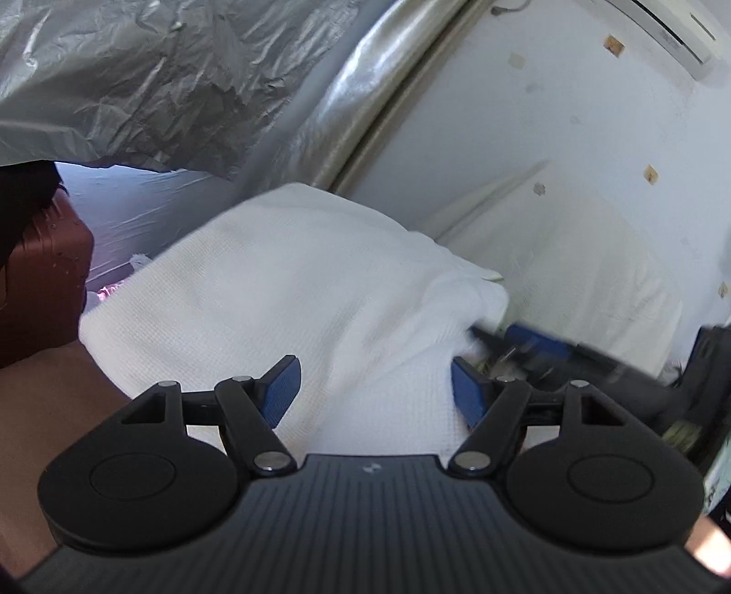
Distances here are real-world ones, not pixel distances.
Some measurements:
- spatial distance pixel <490, 110> to pixel <491, 261>: 60 centimeters
- spatial distance pixel <495, 59> to pixel <161, 170>: 113 centimeters
- spatial distance pixel <137, 70> to pixel <526, 392>: 54 centimeters
